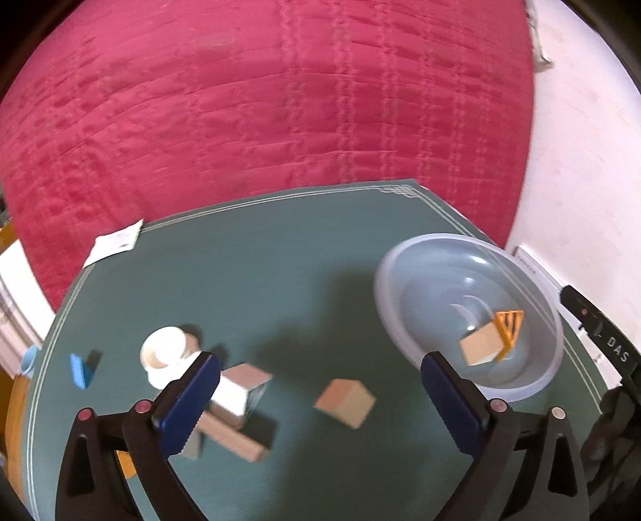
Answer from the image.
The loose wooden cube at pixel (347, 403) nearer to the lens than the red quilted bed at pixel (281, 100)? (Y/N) Y.
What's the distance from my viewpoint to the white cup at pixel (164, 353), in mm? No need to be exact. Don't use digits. One hundred eighty-four millimetres.
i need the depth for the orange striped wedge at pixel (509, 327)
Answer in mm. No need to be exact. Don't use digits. One hundred seventy-eight millimetres.
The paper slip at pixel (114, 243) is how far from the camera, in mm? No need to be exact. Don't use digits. Three hundred seventy-four millimetres.
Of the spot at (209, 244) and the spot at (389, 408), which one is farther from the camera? The spot at (209, 244).
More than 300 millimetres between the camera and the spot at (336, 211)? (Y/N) Y.
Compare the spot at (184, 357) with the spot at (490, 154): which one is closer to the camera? The spot at (184, 357).
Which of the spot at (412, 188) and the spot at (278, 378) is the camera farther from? The spot at (412, 188).
